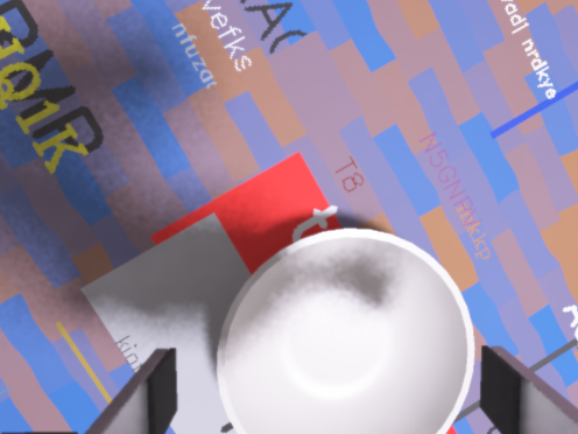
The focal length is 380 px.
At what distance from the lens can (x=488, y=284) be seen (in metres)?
0.196

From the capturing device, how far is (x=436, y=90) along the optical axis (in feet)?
0.608

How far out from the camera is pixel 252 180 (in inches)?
7.17

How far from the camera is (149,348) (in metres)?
0.185

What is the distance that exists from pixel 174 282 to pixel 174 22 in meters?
0.119

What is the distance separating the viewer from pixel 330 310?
18.6cm

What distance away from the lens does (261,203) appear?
0.183 meters

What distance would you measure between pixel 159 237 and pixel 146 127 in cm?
5.0

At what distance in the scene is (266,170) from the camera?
0.598 feet

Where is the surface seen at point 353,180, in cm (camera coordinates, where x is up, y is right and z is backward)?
(1.8, 3.2, -18.6)

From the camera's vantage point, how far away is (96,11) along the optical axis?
0.560ft

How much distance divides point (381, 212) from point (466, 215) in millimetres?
44

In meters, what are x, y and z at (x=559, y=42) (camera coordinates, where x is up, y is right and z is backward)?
(0.088, 0.137, -0.188)
